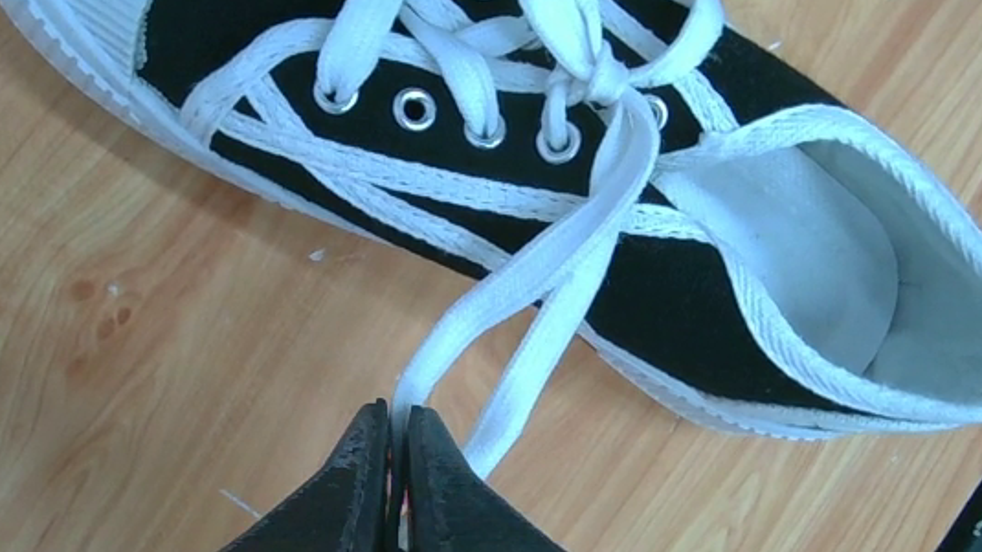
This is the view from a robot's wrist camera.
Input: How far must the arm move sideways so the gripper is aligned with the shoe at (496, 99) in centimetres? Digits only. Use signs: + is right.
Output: 1.9
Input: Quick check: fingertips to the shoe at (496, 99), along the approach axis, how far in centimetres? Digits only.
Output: 5.1
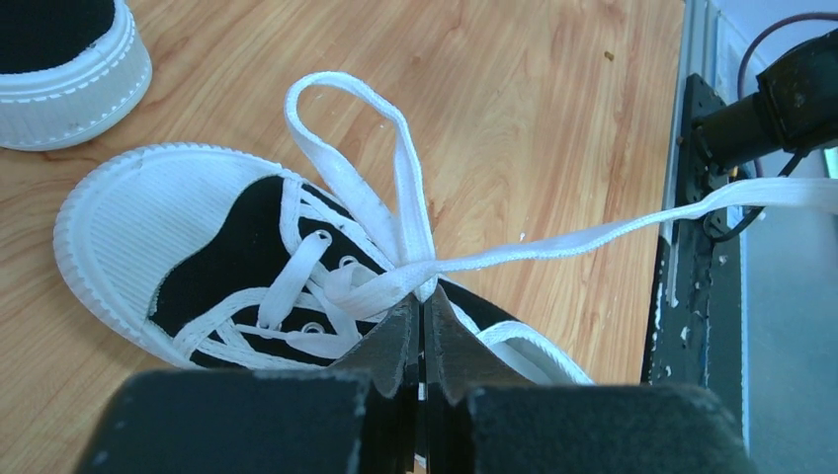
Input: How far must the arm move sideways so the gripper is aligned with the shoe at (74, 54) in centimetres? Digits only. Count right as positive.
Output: -12.0
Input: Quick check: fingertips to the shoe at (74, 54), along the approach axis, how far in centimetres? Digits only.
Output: 6.1
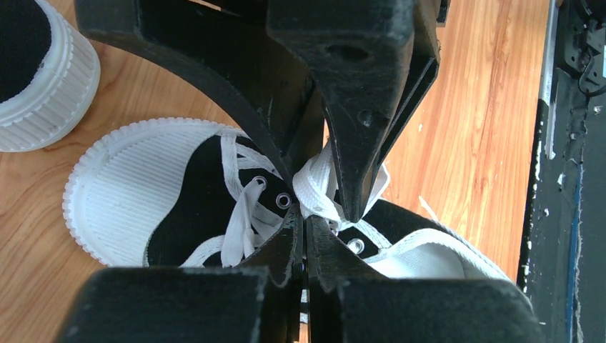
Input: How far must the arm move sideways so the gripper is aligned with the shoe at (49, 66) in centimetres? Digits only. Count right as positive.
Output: -10.9
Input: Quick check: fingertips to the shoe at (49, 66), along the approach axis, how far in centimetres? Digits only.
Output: 3.7
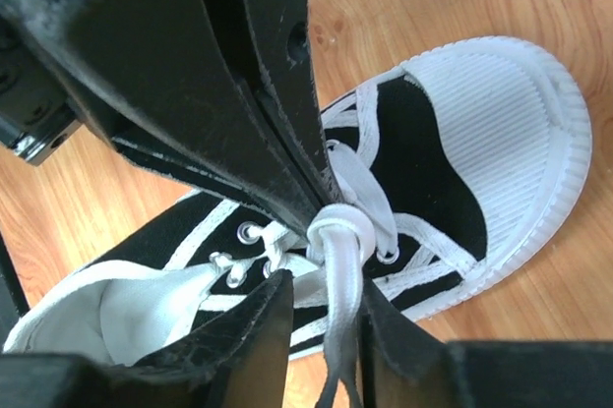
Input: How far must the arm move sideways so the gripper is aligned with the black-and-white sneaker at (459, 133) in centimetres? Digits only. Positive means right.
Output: 4.9
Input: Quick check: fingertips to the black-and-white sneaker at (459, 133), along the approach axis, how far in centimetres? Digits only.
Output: 3.9
